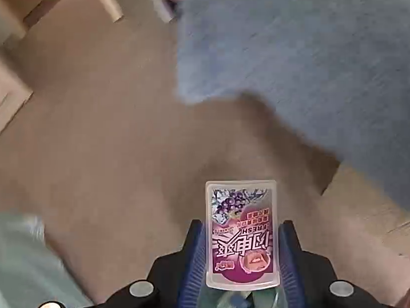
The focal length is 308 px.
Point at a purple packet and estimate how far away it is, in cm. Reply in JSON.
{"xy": [241, 235], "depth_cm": 11.4}
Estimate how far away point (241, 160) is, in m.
0.973
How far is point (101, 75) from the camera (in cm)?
117.7
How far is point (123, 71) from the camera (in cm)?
116.5
